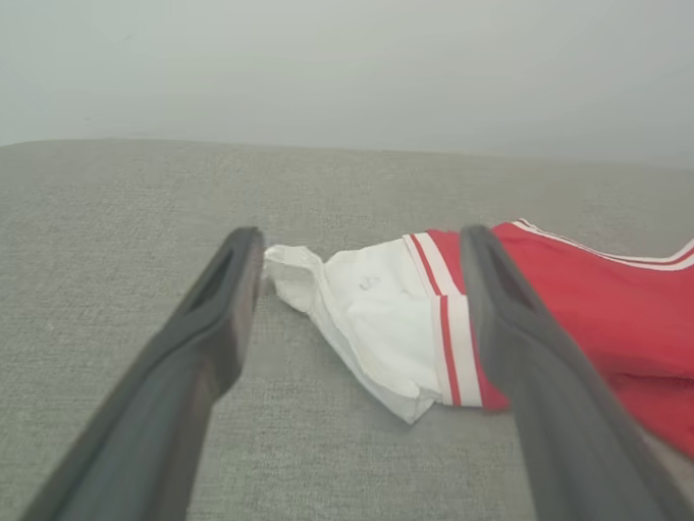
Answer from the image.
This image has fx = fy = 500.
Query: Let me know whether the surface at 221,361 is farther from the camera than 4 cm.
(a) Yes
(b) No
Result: a
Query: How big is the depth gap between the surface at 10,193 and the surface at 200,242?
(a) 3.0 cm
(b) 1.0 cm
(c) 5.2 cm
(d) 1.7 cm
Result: c
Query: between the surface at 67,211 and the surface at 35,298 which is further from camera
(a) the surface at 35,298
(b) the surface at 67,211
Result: b
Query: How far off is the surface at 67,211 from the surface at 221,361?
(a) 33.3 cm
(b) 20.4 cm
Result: a
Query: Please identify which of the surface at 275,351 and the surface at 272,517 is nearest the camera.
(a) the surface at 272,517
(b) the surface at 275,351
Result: a
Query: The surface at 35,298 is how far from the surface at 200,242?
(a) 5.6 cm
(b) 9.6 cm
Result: b
